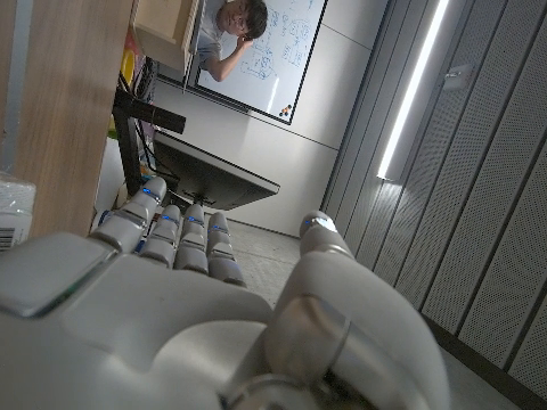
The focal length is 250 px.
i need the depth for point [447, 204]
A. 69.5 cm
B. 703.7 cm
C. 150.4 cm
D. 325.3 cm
C
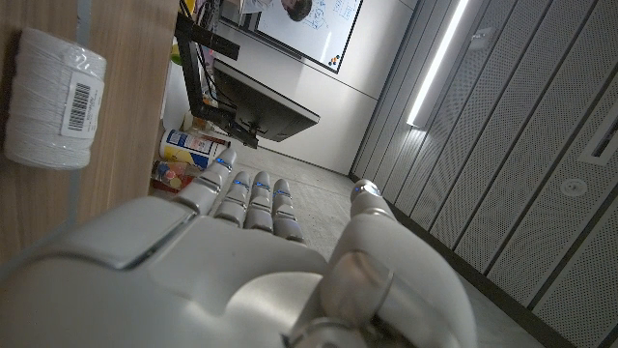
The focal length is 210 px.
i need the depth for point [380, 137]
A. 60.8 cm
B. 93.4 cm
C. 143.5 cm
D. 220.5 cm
D
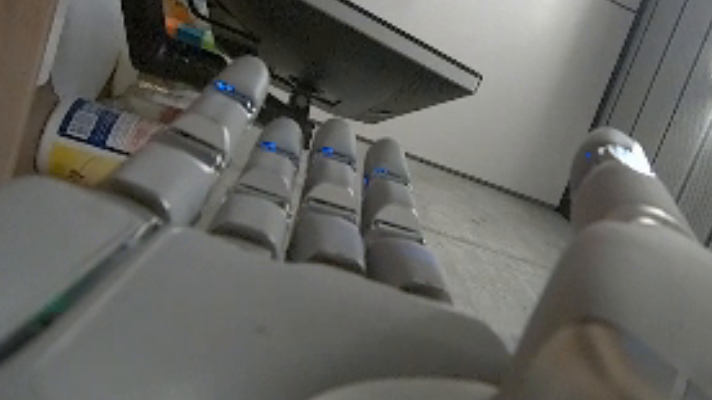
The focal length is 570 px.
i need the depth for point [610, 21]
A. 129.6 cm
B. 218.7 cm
B
